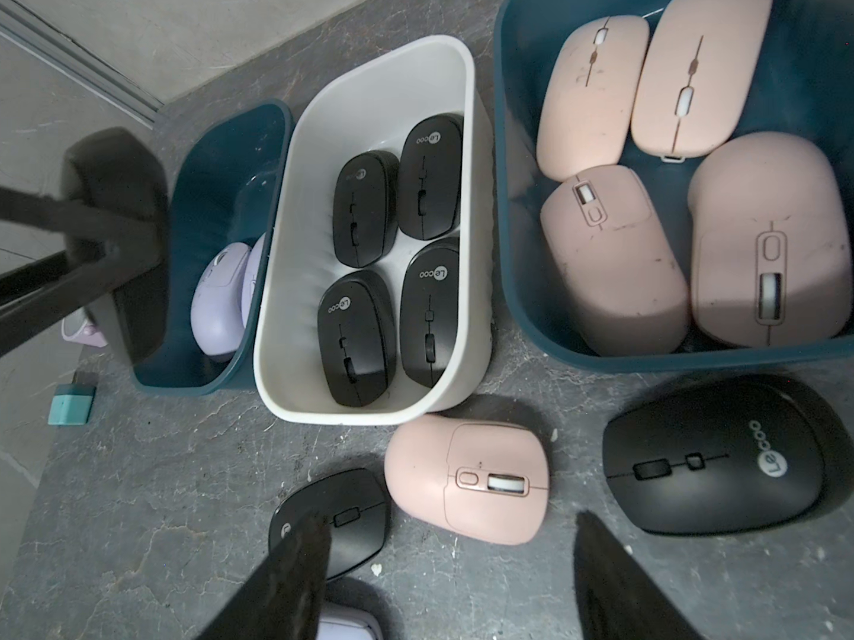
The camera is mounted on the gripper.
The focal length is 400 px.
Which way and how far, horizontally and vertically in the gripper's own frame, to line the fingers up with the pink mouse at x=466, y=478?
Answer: 0.2 inches to the right, then 3.4 inches down.
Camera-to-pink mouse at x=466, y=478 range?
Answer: 8.4 inches.
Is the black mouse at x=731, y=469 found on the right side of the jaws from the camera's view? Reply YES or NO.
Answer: YES.
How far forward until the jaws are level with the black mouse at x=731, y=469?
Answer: 2.3 inches.
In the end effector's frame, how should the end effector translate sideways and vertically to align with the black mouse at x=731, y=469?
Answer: 4.6 inches to the right, then 1.8 inches down.
